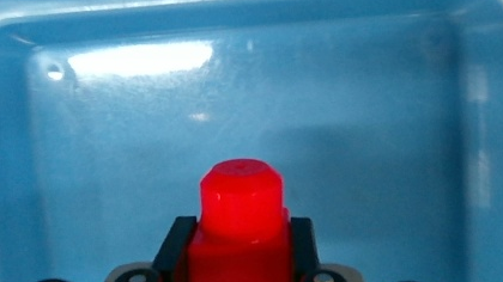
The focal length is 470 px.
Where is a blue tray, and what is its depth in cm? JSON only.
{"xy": [382, 79], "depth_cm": 22.8}
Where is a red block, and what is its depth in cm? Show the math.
Pixel: (238, 250)
Opposite edges: (189, 259), (289, 259)
Span in the image = 289 − 189 = 100 px
Actual span ≈ 2.9 cm
Depth = focal length × actual span / span in the image = 470 × 2.9 / 100 = 13.6 cm
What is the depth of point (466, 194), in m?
0.231
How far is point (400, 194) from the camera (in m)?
0.234
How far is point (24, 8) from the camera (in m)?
0.200
